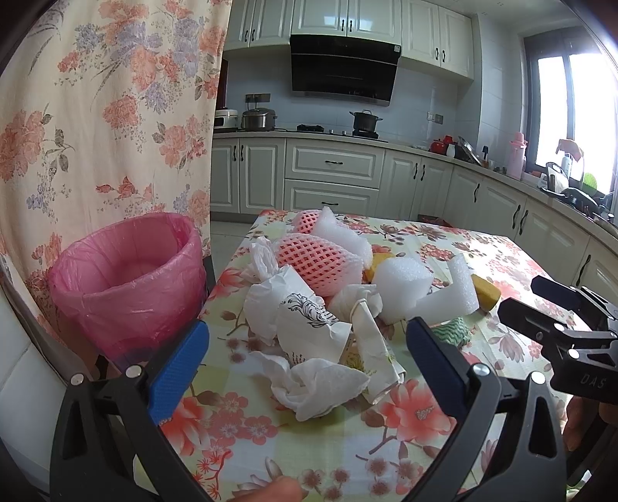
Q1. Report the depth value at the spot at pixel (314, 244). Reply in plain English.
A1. Around 29.7 centimeters.

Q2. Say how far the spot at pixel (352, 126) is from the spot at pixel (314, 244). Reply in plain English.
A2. Around 207.5 centimeters, point to point.

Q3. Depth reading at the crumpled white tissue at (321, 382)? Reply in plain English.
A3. It's 15.5 centimeters away.

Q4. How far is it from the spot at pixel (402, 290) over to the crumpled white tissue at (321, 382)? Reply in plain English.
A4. Roughly 14.5 centimeters.

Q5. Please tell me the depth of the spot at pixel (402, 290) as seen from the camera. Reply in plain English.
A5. About 25.0 centimeters from the camera.

